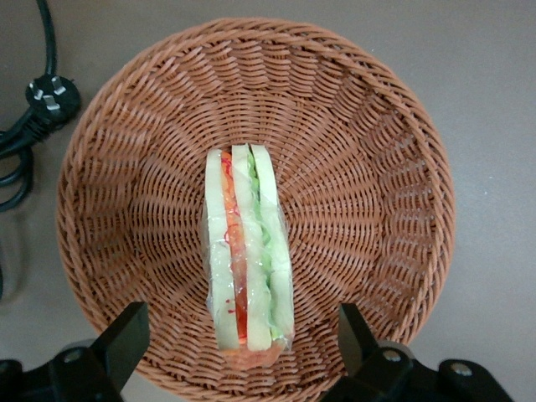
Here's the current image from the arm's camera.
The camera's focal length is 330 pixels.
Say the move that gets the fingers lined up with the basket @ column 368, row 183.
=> 9.5 cm right; 5.2 cm up
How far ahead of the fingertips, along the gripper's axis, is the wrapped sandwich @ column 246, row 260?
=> about 3.4 cm
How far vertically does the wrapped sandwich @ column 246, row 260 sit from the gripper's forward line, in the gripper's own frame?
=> 1.4 cm up
